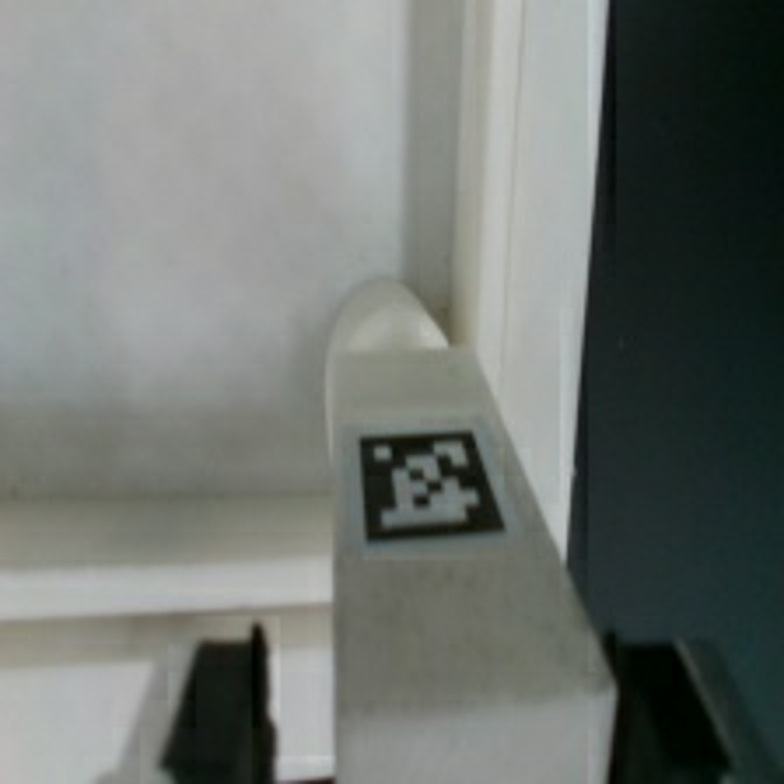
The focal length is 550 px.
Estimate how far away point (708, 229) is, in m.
0.175
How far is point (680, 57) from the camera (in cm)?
16.5
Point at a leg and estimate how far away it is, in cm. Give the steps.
Position in the image: (439, 526)
Opposite edges: (336, 564), (557, 560)
Size in the image = √((557 − 336)² + (564 − 560)²) = 221 px
Real size ≈ 3.1 cm
Depth = focal length × real size / size in the image = 550 × 3.1 / 221 = 7.7 cm
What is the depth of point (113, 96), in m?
0.138
